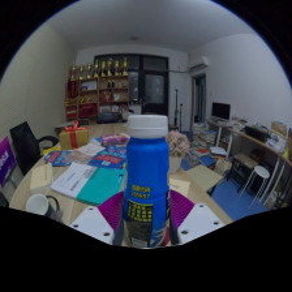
Compute the depth of the cluttered table seen at (78, 176) in camera coordinates. Round it. Answer in a sentence.
The depth of the cluttered table seen at (78, 176) is 0.4 meters.

Of the spot at pixel (145, 144) and the spot at pixel (222, 101), which sits deeper in the scene? Answer in a sentence.
Looking at the spot at pixel (145, 144) and the spot at pixel (222, 101), the one further back is the spot at pixel (222, 101).

Which lies at the greater depth: the spot at pixel (137, 101) or the spot at pixel (117, 144)? Answer in a sentence.
In this photo, of the spot at pixel (137, 101) and the spot at pixel (117, 144), the more distant one is the spot at pixel (137, 101).

How much further from the lens than the spot at pixel (61, 83) is the spot at pixel (159, 52)? Round it. Answer in a sentence.
Seen from the camera, the spot at pixel (159, 52) lies further off than the spot at pixel (61, 83) by about 0.8 meters.

In this photo, does the spot at pixel (94, 78) lie less than 2 meters from the point the shot was taken from? Return a boolean.
false

